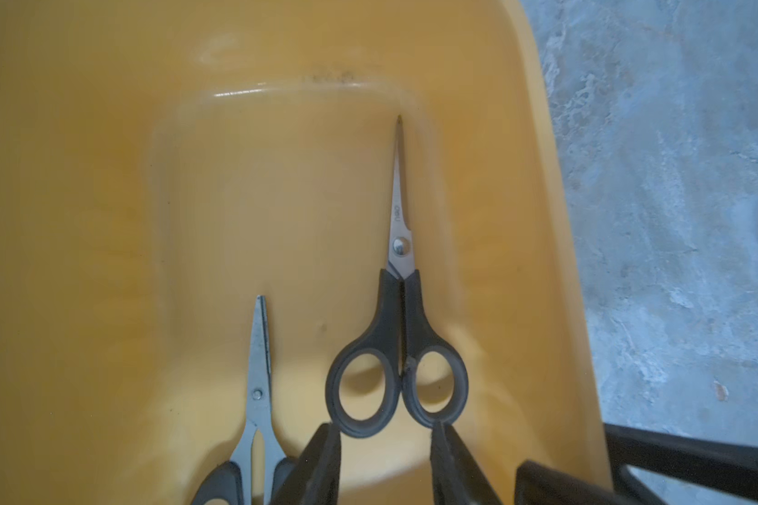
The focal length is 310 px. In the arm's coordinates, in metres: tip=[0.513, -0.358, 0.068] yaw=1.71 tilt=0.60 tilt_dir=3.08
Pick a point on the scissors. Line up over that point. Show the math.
Scissors: pixel (398, 336)
Going straight down, the gripper lands at: (382, 394)
Error right in the image ≈ 0.008 m
Error up in the image ≈ 0.020 m
Image right, in the arm's axes = (cos(yaw), sin(yaw)) = (cos(1.71), sin(1.71)) = (-0.139, 0.990)
Image up, in the arm's axes = (-sin(yaw), cos(yaw)) = (-0.990, -0.139)
Move = error right * image right + error up * image up = 0.008 * (-0.139, 0.990) + 0.020 * (-0.990, -0.139) = (-0.021, 0.005) m
New position = tip + move = (0.513, -0.358) + (-0.021, 0.005) = (0.492, -0.353) m
Length of the move = sqrt((-0.021)^2 + 0.005^2) = 0.022 m
Lined up before moving (within 0.02 m)? 0.022 >= 0.02, so no
